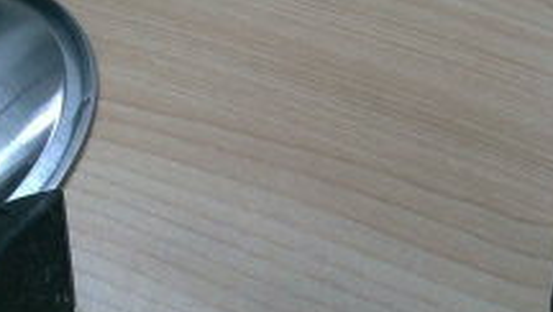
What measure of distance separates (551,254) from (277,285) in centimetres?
7.0

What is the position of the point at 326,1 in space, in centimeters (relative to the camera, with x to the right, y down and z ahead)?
(1.7, -5.4, 19.8)

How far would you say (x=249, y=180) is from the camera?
154 millimetres

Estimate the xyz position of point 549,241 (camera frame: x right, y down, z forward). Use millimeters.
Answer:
(70, 22, 143)

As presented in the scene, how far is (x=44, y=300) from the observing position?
0.079 meters

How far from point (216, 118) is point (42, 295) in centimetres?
9.5

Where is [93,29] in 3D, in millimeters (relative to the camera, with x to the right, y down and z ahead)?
(-63, -43, 190)

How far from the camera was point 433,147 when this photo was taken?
6.33 inches

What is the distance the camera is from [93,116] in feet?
0.547

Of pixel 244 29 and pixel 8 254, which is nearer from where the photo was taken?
pixel 8 254

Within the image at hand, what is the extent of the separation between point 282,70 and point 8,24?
0.093 meters

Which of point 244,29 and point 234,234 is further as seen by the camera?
point 244,29

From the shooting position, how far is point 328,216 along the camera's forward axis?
147 millimetres

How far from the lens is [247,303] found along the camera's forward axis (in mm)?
133

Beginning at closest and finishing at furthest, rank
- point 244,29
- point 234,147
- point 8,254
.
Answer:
point 8,254 → point 234,147 → point 244,29

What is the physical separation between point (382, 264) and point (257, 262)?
0.031 m

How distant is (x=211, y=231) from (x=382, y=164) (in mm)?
51

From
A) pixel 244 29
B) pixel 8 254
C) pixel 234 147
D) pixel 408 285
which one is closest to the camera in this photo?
pixel 8 254

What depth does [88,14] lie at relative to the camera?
0.639ft

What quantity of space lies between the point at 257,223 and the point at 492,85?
3.42 inches

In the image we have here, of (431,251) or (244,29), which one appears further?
(244,29)

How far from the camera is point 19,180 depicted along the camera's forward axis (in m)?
0.151

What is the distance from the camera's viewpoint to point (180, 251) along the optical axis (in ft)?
0.463
